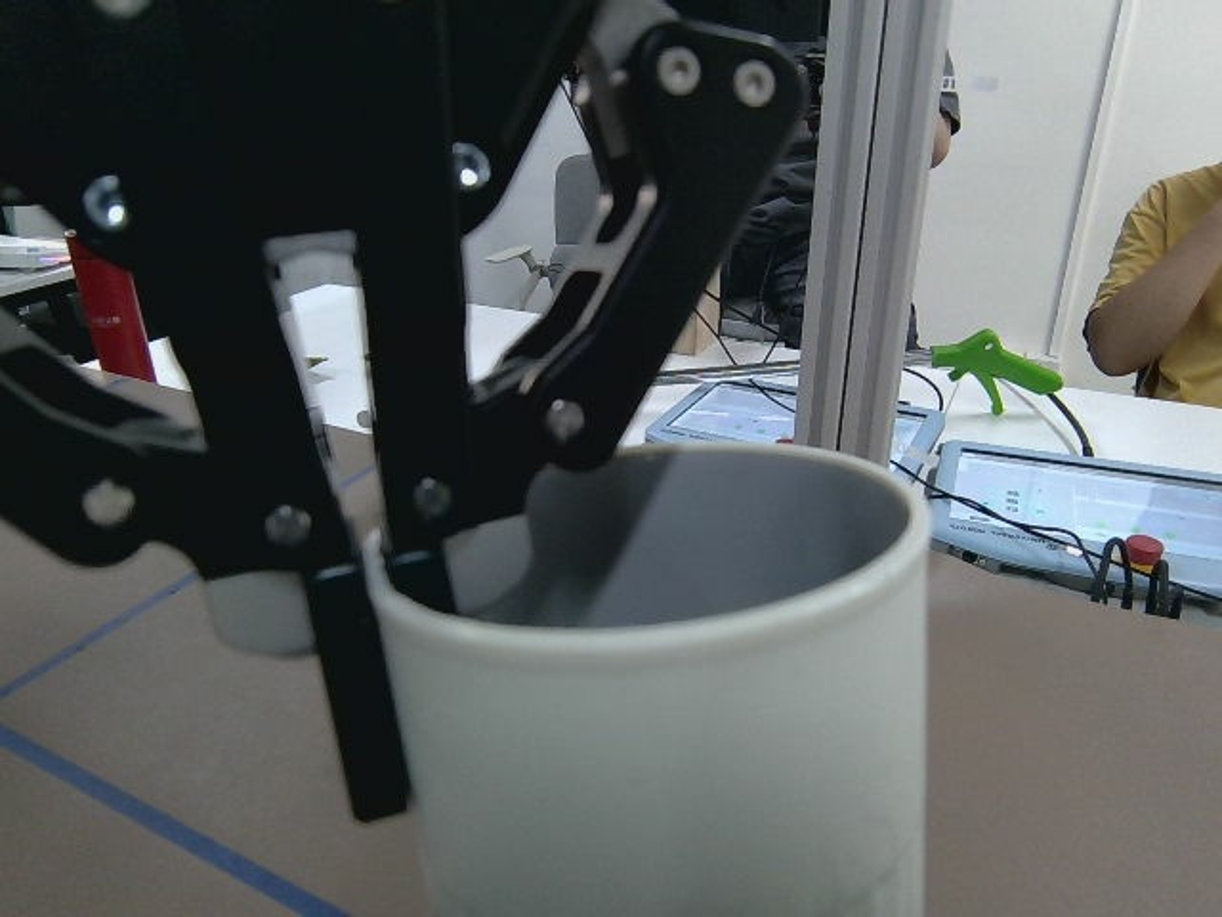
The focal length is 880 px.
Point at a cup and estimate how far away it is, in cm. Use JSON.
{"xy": [669, 726], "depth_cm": 10.8}
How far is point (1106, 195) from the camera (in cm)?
212.1
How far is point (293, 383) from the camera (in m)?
0.114
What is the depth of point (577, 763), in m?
0.110
